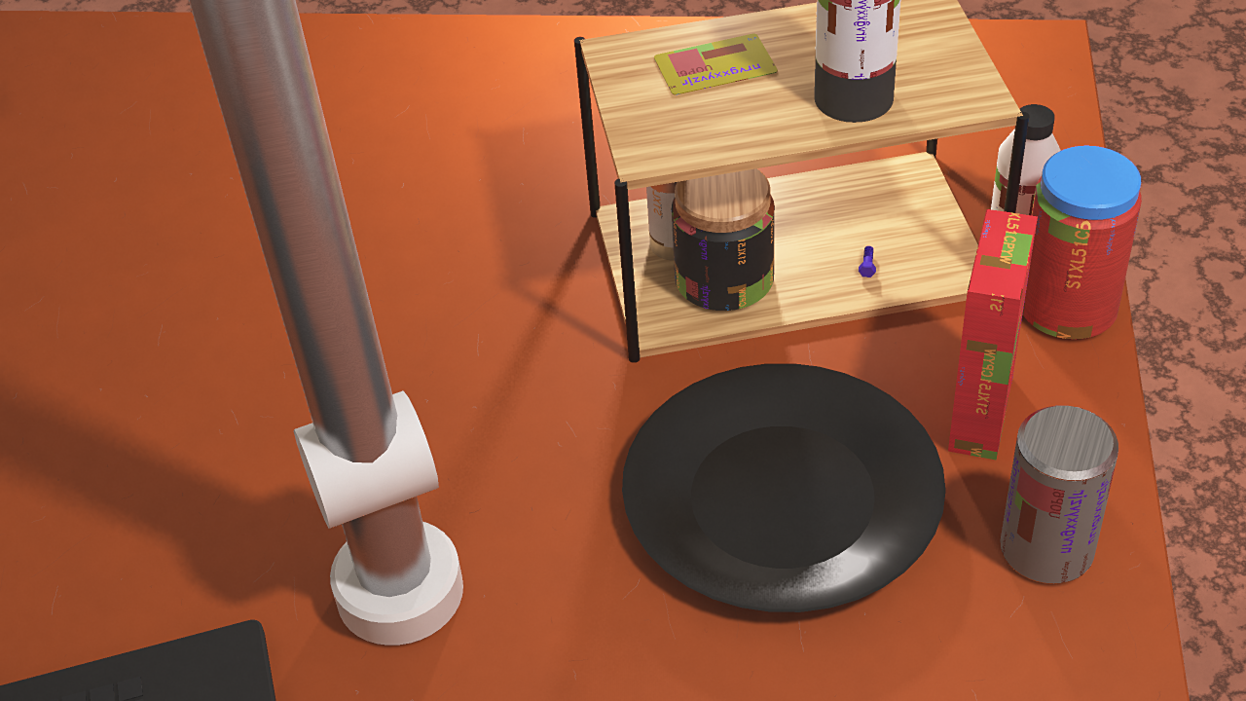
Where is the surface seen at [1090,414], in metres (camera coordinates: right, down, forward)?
(0.315, 0.043, 1.151)

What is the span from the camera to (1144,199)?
2607 millimetres

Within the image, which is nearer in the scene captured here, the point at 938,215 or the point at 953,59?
the point at 953,59

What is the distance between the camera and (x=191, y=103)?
165.2 centimetres

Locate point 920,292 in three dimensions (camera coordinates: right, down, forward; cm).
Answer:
(24.4, -4.8, 140.2)

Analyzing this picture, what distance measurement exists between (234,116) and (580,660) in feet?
1.536

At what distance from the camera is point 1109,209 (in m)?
1.266

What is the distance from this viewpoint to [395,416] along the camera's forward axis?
109.6cm

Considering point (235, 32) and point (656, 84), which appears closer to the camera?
point (235, 32)

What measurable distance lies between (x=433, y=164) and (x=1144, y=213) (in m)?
1.400

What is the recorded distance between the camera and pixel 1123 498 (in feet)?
4.111

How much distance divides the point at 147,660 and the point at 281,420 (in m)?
0.239

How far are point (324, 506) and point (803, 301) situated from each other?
48.4 cm

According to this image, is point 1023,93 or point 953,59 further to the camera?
point 1023,93

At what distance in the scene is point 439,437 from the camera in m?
1.334

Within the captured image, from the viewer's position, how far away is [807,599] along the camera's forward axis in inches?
46.69

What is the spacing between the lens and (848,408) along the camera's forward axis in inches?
51.68
